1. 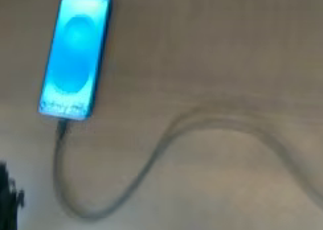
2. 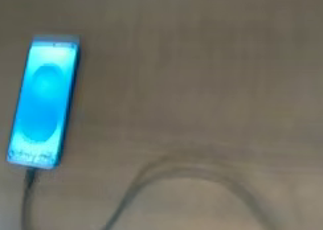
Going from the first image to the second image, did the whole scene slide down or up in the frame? down
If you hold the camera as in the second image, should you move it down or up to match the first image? down
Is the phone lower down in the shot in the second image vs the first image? yes
